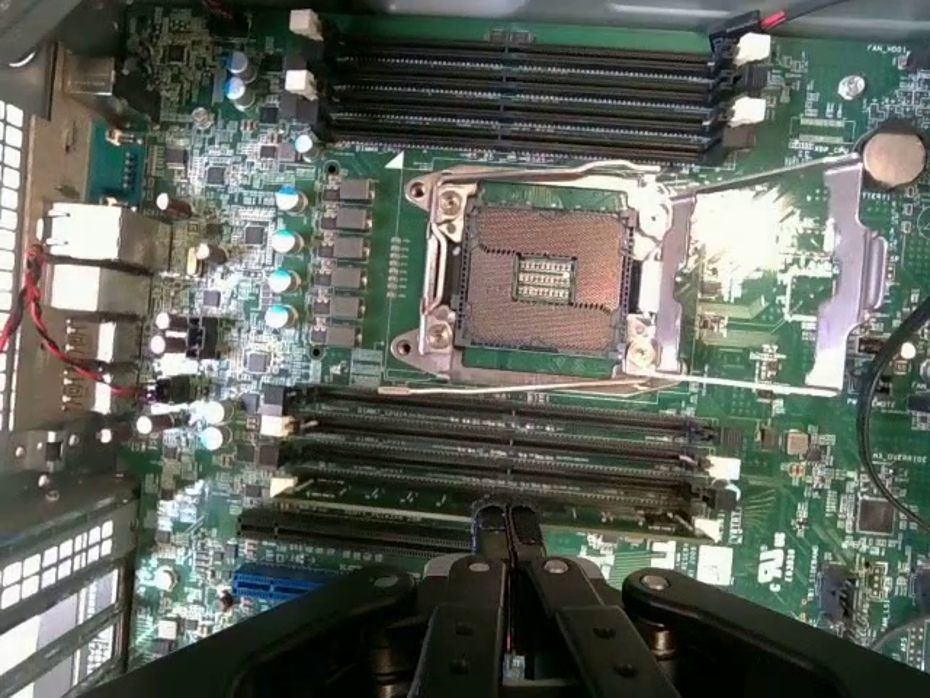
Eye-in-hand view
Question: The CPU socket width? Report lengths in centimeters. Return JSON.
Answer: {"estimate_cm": 6.0}

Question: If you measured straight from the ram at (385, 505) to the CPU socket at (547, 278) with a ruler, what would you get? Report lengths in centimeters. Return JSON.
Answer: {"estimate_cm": 9.4}

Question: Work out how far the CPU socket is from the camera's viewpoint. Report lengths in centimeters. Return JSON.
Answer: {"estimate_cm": 20.0}

